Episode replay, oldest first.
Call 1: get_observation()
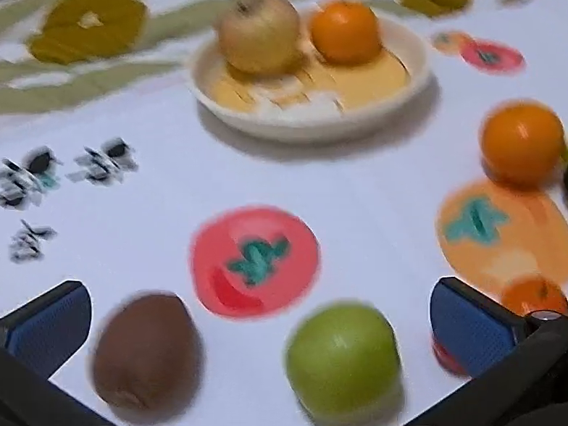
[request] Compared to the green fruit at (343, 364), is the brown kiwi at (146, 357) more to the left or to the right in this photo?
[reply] left
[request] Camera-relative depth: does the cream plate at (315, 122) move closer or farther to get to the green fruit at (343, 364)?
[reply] closer
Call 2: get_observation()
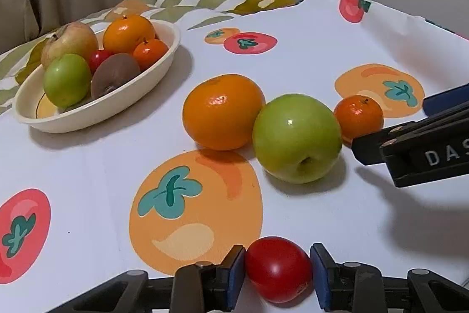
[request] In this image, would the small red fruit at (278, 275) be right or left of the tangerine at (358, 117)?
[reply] left
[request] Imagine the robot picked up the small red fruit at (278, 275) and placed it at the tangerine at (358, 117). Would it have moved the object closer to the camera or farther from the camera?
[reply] farther
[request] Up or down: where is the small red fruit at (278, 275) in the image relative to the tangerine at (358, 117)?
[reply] down
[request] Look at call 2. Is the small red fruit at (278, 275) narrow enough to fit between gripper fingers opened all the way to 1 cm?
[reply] No
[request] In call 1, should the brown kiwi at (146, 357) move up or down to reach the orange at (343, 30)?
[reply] up
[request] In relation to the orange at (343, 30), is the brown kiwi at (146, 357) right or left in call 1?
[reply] left
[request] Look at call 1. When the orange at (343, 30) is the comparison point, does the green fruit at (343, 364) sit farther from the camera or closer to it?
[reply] closer
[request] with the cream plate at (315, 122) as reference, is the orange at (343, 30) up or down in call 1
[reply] up
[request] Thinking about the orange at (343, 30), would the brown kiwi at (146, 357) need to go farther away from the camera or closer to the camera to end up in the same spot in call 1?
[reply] farther
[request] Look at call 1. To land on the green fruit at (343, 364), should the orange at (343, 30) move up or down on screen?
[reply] down
